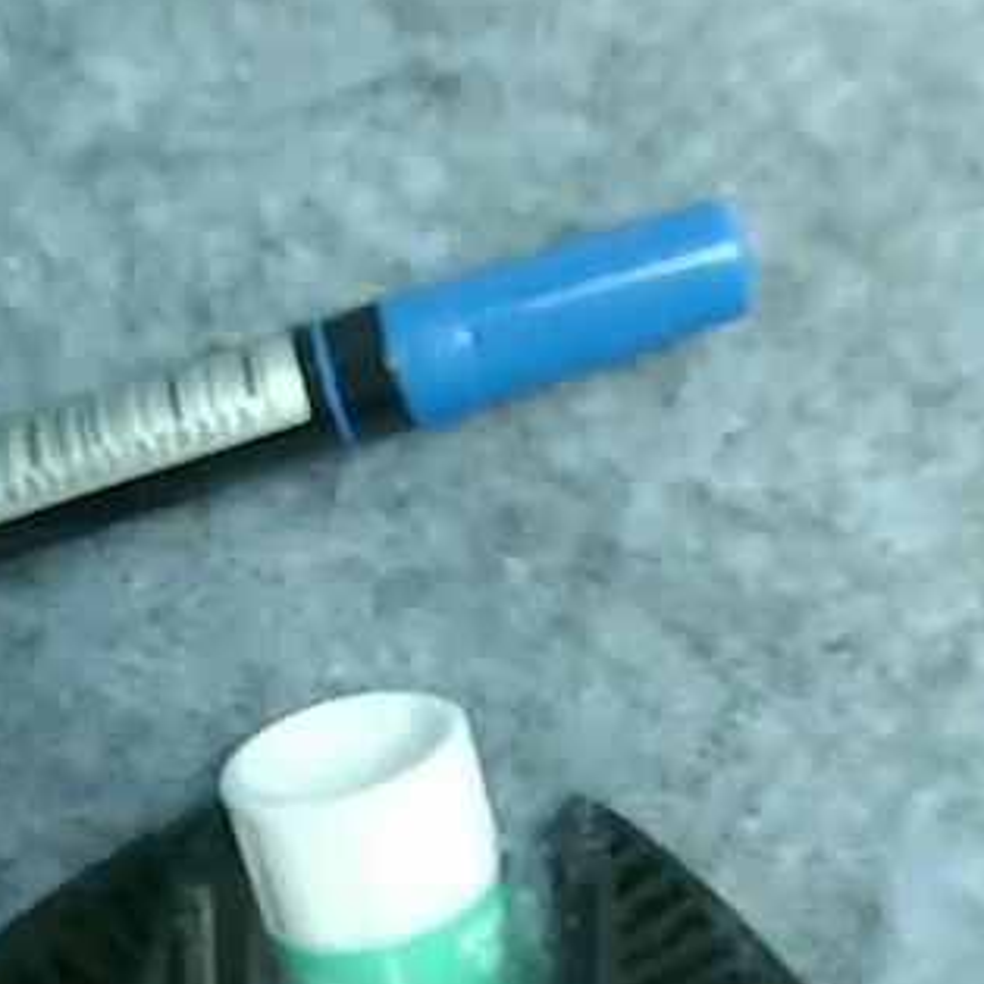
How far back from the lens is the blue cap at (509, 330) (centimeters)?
10.1 centimeters, roughly.
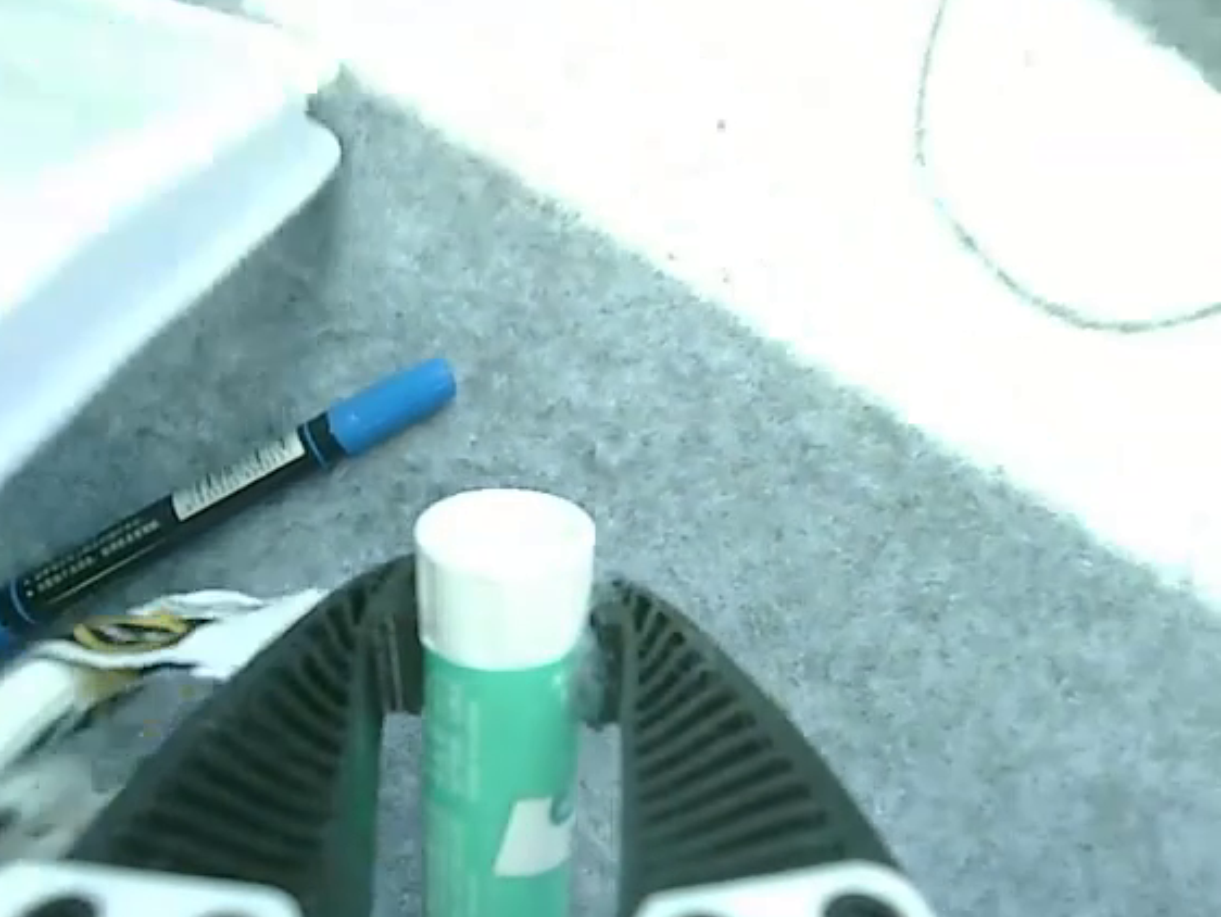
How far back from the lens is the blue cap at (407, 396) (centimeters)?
19.9 centimeters, roughly.
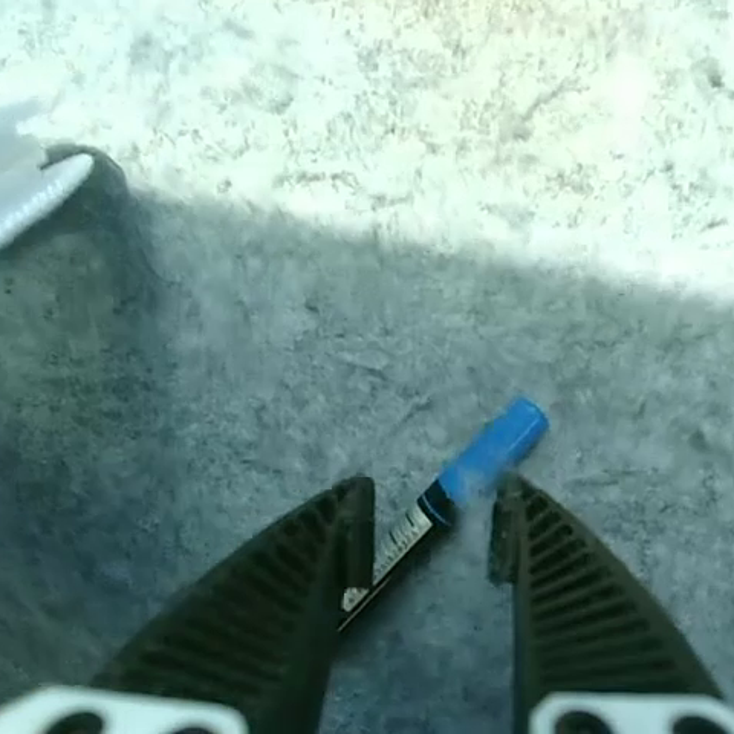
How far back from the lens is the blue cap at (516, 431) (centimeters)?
14.7 centimeters, roughly.
